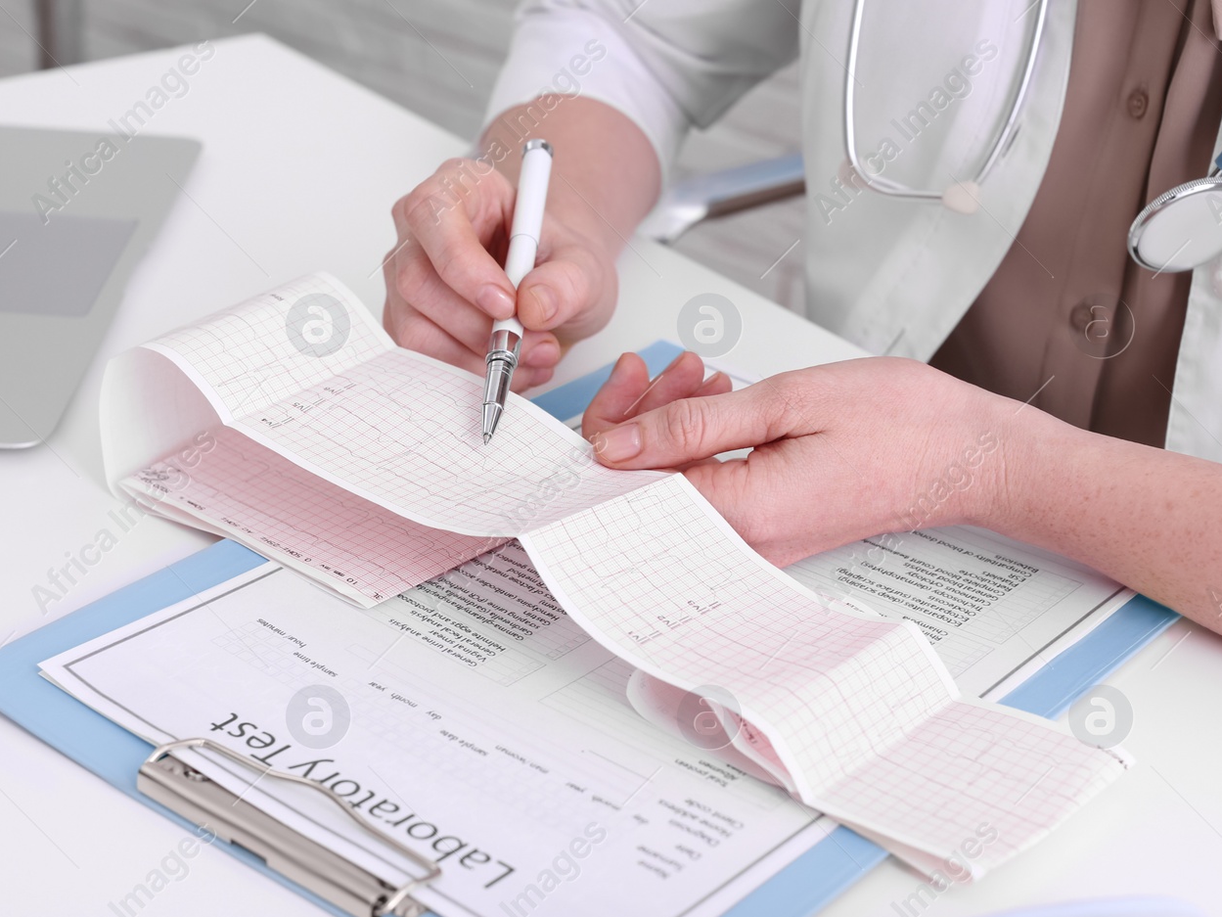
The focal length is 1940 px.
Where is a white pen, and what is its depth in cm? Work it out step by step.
Position in the image: (517, 273)
Edge pixels: (485, 445), (538, 138)
Span in the image = √((538 - 485)² + (445 - 138)²) = 312 px
Real span ≈ 12.4 cm
Depth = focal length × real span / span in the image = 1940 × 12.4 / 312 = 77.1 cm
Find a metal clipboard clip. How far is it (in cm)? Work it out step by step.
Position in the image: (277, 835)
Edge pixels: (146, 759), (425, 907)
Span in the image = √((425 - 146)² + (907 - 759)²) = 316 px
Real span ≈ 9.3 cm
Depth = focal length × real span / span in the image = 1940 × 9.3 / 316 = 57.1 cm
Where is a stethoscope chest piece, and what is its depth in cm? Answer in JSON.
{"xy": [1192, 224], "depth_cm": 76.4}
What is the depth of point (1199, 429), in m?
0.811
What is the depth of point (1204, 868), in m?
0.588
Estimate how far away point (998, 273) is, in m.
0.903
